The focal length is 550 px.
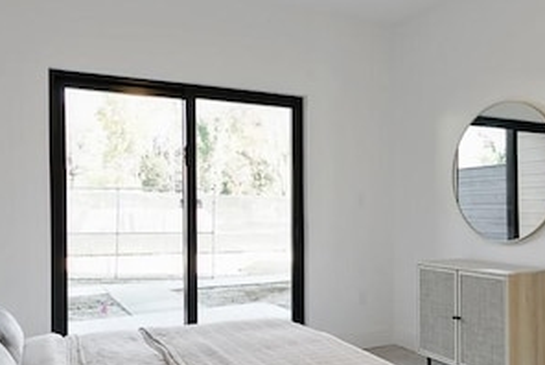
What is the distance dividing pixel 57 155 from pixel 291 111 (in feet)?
5.79

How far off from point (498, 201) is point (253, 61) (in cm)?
208

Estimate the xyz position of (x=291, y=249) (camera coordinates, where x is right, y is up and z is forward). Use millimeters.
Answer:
(173, -553, 4446)

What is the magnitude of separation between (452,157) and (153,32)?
7.60 ft

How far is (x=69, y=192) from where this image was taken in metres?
3.80

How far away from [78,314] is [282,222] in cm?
162

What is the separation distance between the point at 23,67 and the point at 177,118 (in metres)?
1.02

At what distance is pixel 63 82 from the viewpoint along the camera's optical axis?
3802 mm

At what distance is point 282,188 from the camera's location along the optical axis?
14.6 ft

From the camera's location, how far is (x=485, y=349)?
3.09 metres

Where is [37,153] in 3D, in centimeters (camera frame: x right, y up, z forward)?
(-146, 17, 364)

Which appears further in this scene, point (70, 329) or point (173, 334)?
point (70, 329)

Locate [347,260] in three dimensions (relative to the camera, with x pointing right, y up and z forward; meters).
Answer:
(0.64, -0.66, 4.53)

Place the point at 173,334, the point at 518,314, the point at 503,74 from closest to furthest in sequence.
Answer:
the point at 173,334 < the point at 518,314 < the point at 503,74

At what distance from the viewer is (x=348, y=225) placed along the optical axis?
14.9ft

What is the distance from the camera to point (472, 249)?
375 centimetres

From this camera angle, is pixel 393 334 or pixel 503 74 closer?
pixel 503 74

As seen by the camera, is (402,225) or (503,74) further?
(402,225)

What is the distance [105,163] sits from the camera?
3.91 metres

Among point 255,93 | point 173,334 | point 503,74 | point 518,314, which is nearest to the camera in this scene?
point 173,334

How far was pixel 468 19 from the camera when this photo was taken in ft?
12.8

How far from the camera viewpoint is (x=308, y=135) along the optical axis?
445 centimetres

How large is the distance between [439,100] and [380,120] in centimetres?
66
